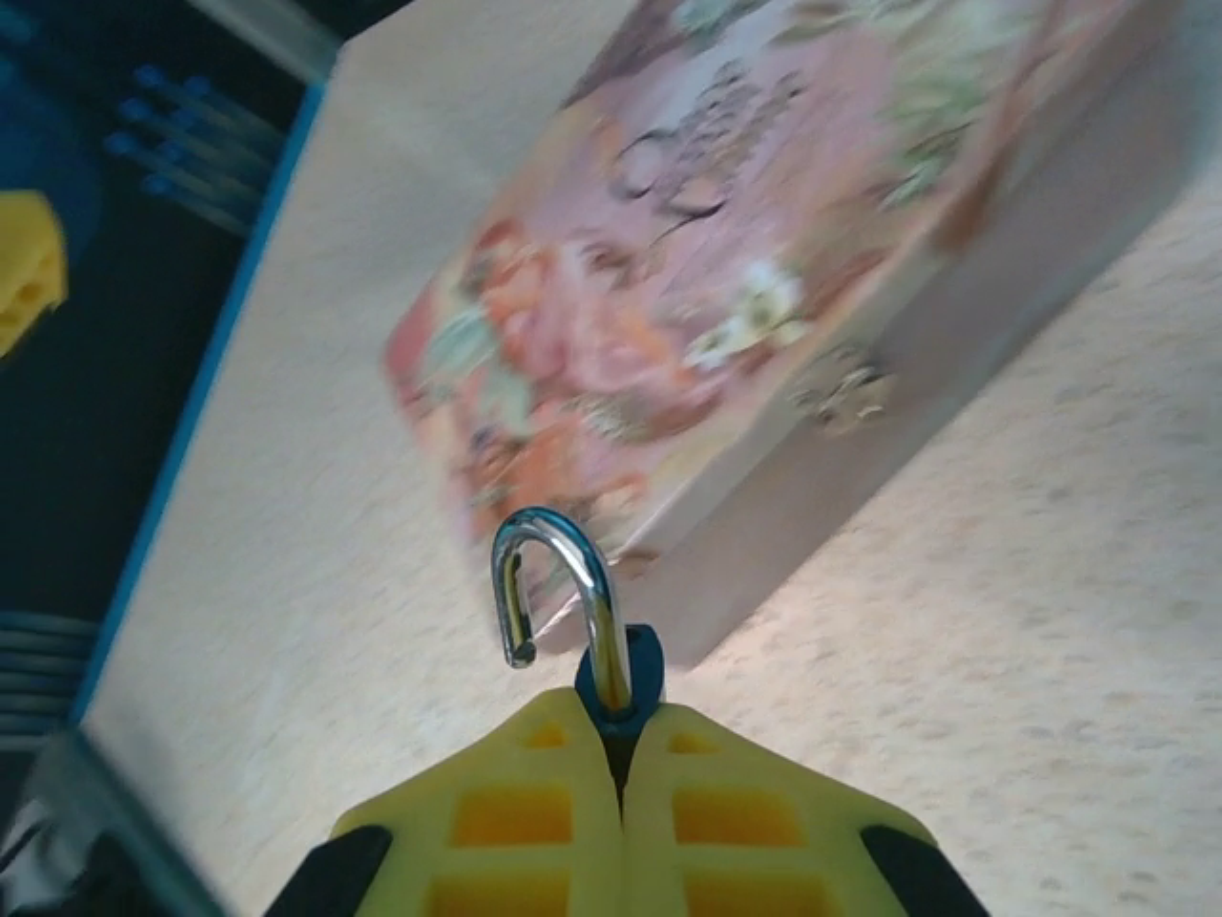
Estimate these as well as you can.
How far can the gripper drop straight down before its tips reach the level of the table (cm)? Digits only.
16.5
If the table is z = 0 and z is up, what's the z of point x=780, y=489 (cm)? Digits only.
5.1
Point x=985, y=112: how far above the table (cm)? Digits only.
8.6
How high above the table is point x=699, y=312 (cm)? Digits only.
8.6
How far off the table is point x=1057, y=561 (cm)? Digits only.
0.0
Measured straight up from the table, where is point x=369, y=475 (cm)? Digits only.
0.0
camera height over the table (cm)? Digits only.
24.3
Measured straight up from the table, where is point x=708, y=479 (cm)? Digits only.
8.1
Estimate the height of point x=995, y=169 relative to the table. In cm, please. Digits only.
8.2
